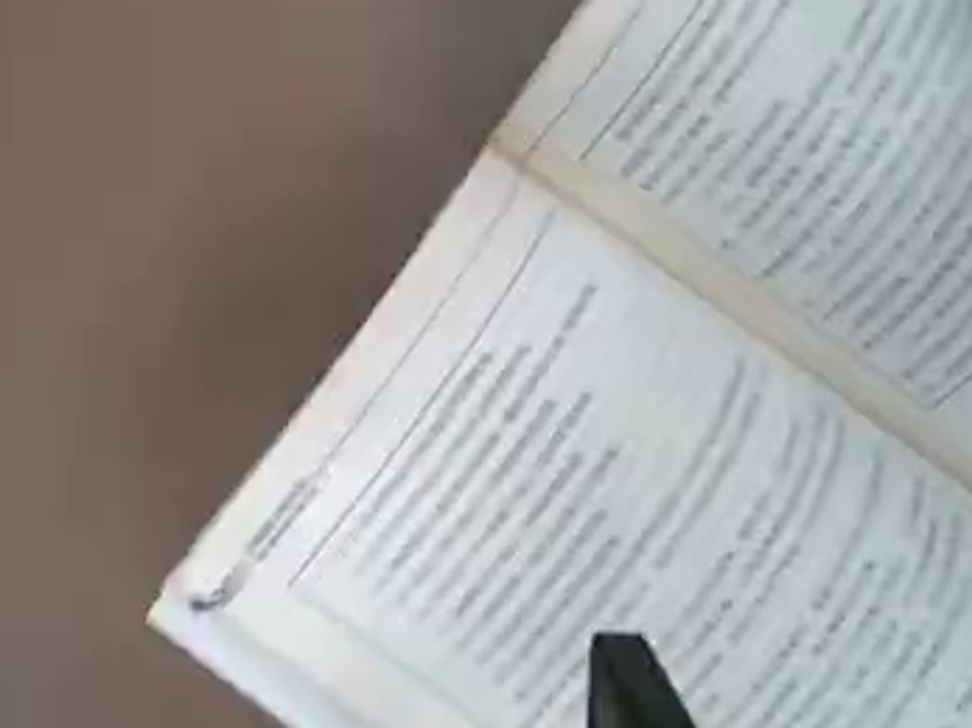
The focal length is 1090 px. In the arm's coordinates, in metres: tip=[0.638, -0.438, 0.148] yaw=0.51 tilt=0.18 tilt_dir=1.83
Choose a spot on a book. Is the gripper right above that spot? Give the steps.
Book: pixel (777, 424)
Where the gripper would land: (286, 519)
Offset right in the image ≈ 0.127 m
Offset up in the image ≈ 0.023 m
Image right, in the arm's axes = (cos(yaw), sin(yaw)) = (cos(0.51), sin(0.51)) = (0.873, 0.488)
Image up, in the arm's axes = (-sin(yaw), cos(yaw)) = (-0.488, 0.873)
Move = offset right × image right + offset up × image up = 0.127 × (0.873, 0.488) + 0.023 × (-0.488, 0.873) = (0.100, 0.082) m
New position = tip + move = (0.638, -0.438) + (0.100, 0.082) = (0.738, -0.356) m
Length of the move = √(0.100² + 0.082²) = 0.129 m
Lined up (within 0.02 m)? 0.129 ≥ 0.02, so no
